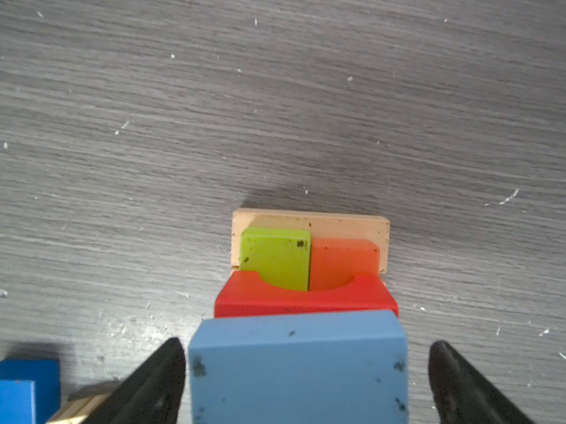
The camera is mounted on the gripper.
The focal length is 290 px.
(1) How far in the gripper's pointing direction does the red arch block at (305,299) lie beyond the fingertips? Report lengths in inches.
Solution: 0.5 in
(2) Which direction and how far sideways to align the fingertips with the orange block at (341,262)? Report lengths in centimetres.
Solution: Right: 1.4 cm
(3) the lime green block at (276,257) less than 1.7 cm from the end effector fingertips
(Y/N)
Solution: N
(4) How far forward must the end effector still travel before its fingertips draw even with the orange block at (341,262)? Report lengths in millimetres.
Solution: 36 mm
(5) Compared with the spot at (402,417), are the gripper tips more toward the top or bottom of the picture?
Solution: Top
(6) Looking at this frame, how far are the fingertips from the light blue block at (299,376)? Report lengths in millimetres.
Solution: 16 mm
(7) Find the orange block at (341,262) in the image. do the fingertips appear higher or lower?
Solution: Lower
